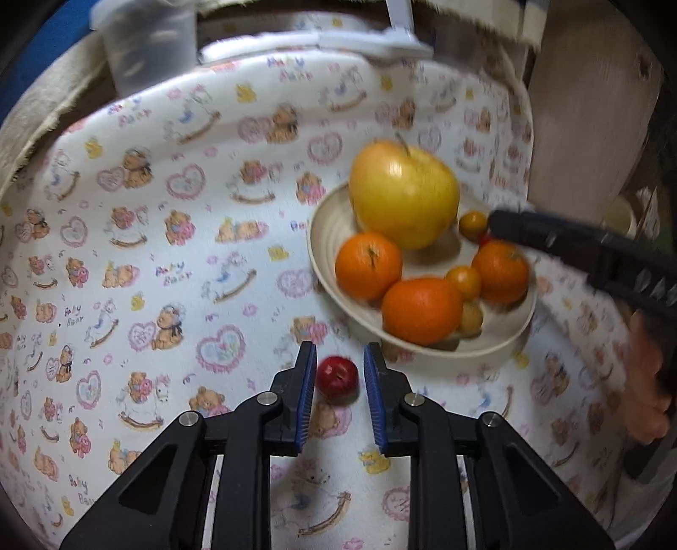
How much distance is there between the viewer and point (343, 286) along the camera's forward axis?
0.558 feet

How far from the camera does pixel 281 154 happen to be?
21.0 cm

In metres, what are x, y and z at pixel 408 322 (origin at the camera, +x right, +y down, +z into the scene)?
(0.038, 0.021, 0.134)

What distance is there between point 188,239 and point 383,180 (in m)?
0.178

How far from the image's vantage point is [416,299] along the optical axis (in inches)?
5.34

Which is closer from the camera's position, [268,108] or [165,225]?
[268,108]

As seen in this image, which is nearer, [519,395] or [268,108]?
[519,395]

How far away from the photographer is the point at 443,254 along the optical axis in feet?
0.695

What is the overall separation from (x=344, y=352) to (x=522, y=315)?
135 millimetres

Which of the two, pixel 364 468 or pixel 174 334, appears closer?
pixel 364 468

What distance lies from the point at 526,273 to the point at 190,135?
0.918 feet

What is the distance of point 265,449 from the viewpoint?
0.209ft

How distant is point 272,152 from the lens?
0.205 meters

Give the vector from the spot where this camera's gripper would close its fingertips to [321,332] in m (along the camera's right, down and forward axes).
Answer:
(-0.010, -0.001, 0.040)

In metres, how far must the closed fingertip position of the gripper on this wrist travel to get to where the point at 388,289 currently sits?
0.049

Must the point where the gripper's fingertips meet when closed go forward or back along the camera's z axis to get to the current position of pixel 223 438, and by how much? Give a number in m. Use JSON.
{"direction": "back", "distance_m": 0.065}

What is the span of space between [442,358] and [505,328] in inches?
2.07

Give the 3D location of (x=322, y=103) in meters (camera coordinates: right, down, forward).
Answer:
(-0.013, -0.157, 0.188)

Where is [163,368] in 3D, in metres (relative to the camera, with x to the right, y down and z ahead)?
(-0.120, 0.060, 0.144)

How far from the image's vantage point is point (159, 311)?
0.170 meters

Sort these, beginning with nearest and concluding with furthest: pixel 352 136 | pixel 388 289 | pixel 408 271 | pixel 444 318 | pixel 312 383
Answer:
pixel 312 383 < pixel 444 318 < pixel 388 289 < pixel 408 271 < pixel 352 136

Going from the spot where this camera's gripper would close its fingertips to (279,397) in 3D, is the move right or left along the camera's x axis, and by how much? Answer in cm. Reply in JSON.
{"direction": "left", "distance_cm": 1.9}

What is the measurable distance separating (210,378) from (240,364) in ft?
0.076

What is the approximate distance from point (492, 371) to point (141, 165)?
0.314 meters

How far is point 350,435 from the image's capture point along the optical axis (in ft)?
0.430

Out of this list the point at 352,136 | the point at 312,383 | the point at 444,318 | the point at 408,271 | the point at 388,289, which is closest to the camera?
the point at 312,383

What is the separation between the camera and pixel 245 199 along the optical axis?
0.224m
